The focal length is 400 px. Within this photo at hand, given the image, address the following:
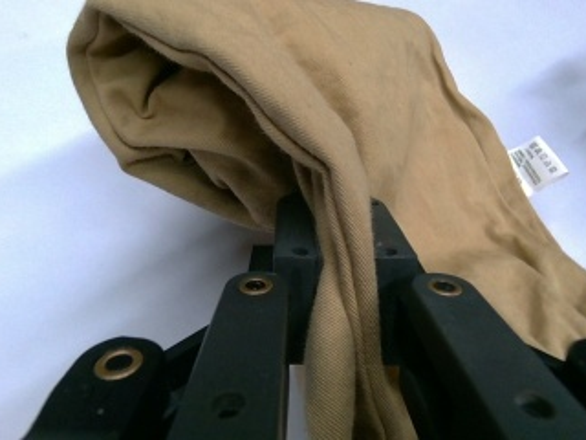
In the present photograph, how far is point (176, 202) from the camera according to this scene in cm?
16.1

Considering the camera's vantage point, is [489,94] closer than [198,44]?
No

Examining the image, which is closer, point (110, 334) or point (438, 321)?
point (438, 321)

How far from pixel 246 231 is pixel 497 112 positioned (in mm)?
176

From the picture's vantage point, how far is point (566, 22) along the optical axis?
0.330m

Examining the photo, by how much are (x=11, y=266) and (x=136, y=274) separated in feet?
0.131

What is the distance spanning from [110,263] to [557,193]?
0.727ft

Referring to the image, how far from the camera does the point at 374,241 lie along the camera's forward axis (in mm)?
88

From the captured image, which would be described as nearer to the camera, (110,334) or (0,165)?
(110,334)

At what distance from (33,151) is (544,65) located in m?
0.323

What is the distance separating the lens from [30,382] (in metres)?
0.118

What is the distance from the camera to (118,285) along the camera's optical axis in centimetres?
13.9

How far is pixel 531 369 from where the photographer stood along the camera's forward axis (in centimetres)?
5.5

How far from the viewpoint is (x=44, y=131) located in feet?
0.543

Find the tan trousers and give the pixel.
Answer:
(387, 138)

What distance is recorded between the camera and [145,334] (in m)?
0.132

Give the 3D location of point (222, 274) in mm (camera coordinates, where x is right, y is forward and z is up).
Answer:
(-26, 149, -20)

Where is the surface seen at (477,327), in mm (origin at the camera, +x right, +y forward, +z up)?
(30, 64, -18)
